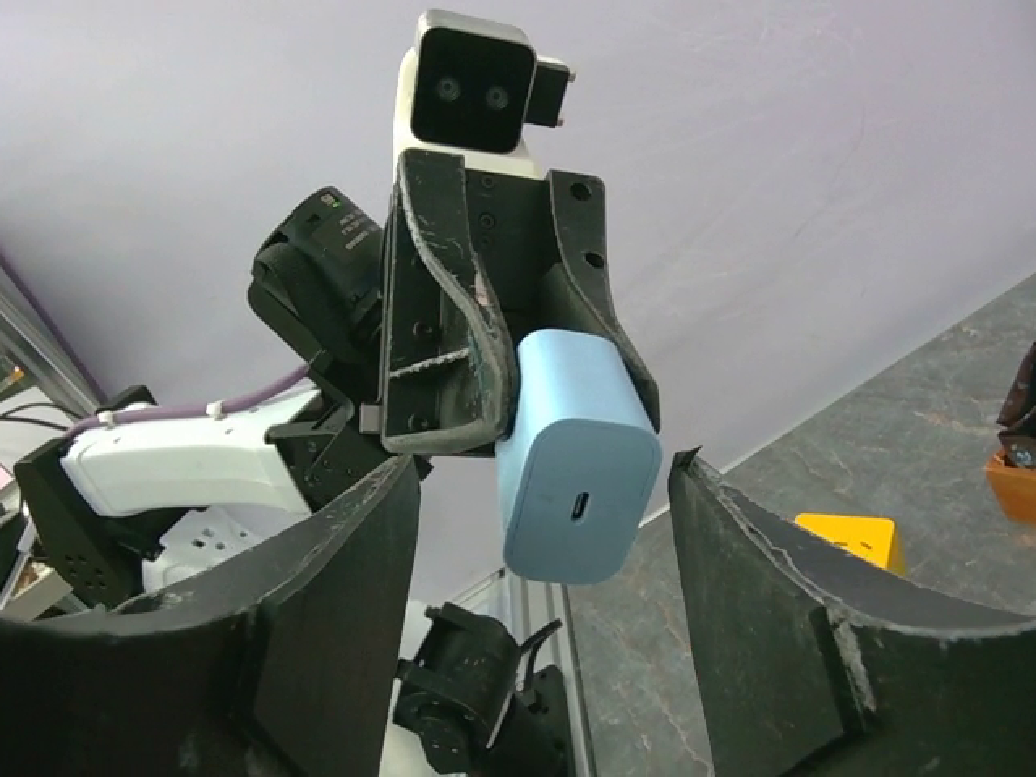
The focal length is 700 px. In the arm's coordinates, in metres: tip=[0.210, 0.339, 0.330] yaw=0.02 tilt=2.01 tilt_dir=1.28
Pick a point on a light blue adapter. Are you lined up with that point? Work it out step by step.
Light blue adapter: at (581, 454)
Where the gripper would land if it went straight down: (544, 469)
Offset right in the picture ≈ 0.012 m
Offset up in the picture ≈ -0.011 m, ignoring height (the point only appears above the landing spot because of the viewpoint)
Picture right, in the arm's axes = (cos(yaw), sin(yaw)) = (cos(0.02), sin(0.02)) = (1.000, 0.020)
Picture up, in the arm's axes = (-sin(yaw), cos(yaw)) = (-0.020, 1.000)
Move = offset right × picture right + offset up × picture up = 0.012 × (1.000, 0.020) + (-0.011) × (-0.020, 1.000) = (0.012, -0.011) m
Goal = tip + move = (0.210, 0.339) + (0.012, -0.011) = (0.222, 0.328) m
Length of the move = √(0.012² + (-0.011)²) = 0.016 m
Lined up (within 0.02 m)? 0.016 < 0.02, so yes
